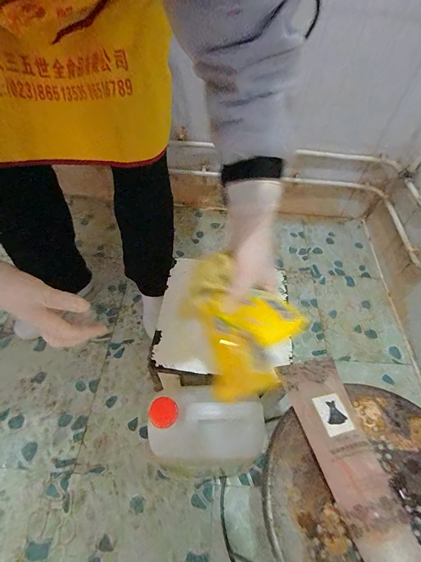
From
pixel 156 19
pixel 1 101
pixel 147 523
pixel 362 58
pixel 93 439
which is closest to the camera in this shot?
pixel 156 19

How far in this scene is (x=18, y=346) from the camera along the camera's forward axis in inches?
31.47

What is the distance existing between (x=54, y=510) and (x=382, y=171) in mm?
1286

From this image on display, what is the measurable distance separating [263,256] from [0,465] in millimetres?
733

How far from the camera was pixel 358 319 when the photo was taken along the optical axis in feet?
2.94

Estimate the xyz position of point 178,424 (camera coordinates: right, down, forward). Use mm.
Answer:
(-49, 220, 449)

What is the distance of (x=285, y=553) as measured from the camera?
0.31 m

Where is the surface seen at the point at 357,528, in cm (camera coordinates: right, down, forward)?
(14.8, 24.9, 29.3)

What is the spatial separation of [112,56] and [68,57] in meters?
0.10

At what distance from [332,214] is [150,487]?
41.94 inches

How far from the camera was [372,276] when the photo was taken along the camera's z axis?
1.01m

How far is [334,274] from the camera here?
100.9 cm

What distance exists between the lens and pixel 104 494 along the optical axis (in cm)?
60.6

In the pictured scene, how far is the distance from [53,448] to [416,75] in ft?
4.27

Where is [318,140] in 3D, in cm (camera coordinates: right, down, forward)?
(33.3, -43.1, 89.9)

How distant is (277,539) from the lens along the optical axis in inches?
12.39

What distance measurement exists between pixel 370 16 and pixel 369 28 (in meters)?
0.02

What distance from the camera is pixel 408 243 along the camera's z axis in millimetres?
854

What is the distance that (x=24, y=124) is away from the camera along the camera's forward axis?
0.50m

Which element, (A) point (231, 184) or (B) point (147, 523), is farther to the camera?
(B) point (147, 523)

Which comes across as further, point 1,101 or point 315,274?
point 315,274

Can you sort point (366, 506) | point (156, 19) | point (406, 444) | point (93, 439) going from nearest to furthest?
point (366, 506) → point (406, 444) → point (156, 19) → point (93, 439)
